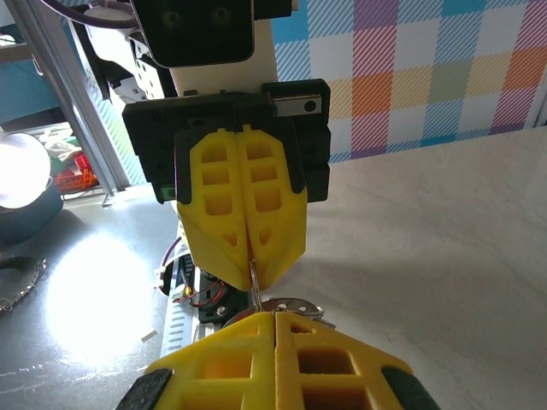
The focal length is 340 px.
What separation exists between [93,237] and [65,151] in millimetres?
382

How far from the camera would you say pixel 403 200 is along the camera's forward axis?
61.2 cm

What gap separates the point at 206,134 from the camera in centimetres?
14.3

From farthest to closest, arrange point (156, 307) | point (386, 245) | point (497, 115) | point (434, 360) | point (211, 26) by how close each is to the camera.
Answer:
point (497, 115), point (386, 245), point (156, 307), point (434, 360), point (211, 26)

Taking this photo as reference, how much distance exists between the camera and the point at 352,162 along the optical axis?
733mm

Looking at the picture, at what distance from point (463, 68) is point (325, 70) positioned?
0.306m

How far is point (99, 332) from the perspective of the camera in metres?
0.466

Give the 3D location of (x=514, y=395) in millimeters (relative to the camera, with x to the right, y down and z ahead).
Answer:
(251, 194, 342)

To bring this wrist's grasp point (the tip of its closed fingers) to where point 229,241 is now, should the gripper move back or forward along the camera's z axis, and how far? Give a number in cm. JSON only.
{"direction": "forward", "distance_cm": 2.8}

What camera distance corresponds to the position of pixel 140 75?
0.288m

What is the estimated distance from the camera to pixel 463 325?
40.9 cm

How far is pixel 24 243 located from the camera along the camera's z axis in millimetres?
648

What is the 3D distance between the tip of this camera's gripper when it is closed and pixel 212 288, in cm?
41.8

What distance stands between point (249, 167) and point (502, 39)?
0.807 meters

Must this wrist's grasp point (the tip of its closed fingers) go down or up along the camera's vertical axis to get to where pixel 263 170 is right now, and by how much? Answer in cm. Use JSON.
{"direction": "up", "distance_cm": 4.9}

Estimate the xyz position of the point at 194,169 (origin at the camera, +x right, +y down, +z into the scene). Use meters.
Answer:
(-0.029, -0.014, 0.132)

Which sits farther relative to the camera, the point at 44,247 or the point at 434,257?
the point at 44,247

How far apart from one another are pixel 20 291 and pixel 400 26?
2.707 feet

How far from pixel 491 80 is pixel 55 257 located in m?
0.966

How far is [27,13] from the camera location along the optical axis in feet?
1.798

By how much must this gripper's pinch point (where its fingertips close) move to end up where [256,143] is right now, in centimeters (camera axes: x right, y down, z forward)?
(-0.7, -6.1, 4.7)

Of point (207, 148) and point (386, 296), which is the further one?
point (386, 296)

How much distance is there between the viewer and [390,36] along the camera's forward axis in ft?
2.141

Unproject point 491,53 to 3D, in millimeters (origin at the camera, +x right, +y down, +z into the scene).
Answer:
(468, -322, 700)

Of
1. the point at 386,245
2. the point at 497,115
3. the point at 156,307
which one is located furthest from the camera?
the point at 497,115

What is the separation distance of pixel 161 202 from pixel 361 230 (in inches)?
16.92

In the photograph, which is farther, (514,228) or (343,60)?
(343,60)
